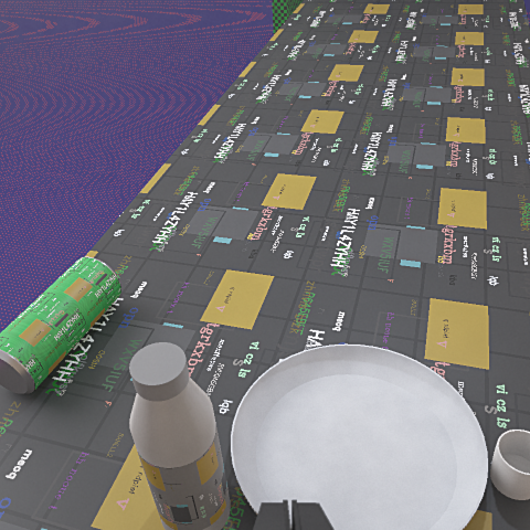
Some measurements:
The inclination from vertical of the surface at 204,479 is 0°.
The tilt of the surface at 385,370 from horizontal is 36°.
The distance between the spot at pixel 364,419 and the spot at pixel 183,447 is 7 inches.
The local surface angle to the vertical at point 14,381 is 0°.
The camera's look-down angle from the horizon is 38°.
